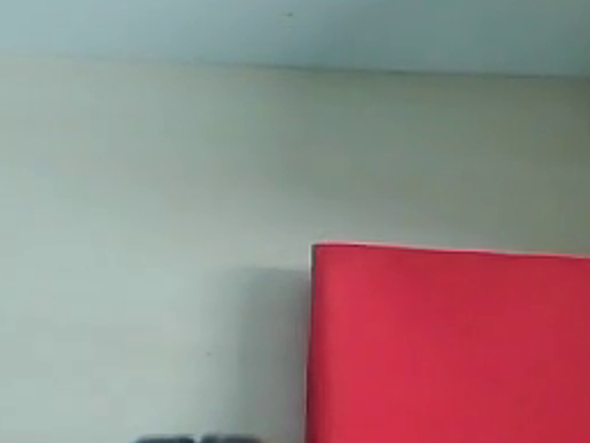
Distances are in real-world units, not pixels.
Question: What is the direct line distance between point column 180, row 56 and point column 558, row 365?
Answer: 34.5 cm.

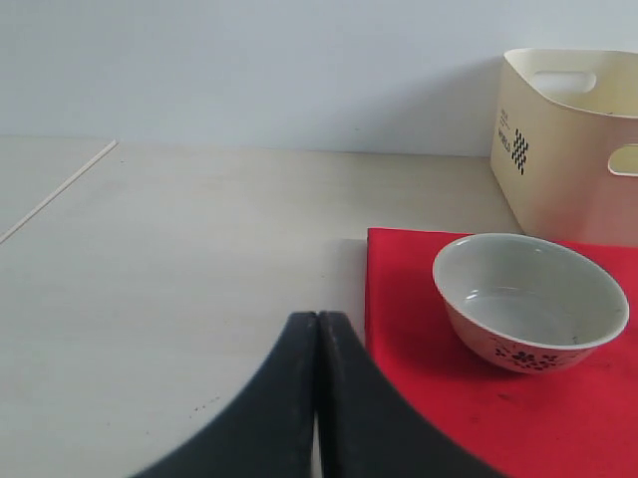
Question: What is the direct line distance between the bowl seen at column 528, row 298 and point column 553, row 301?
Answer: 1.5 cm.

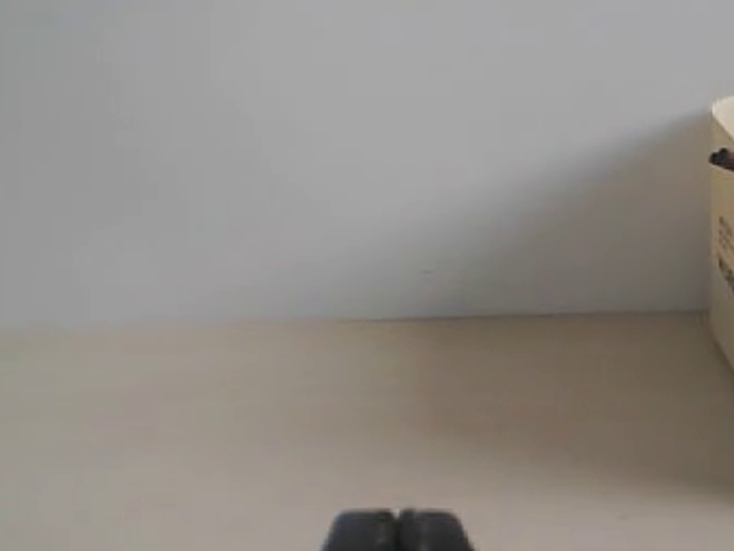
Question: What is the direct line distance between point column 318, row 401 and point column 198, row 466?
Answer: 8.5 cm.

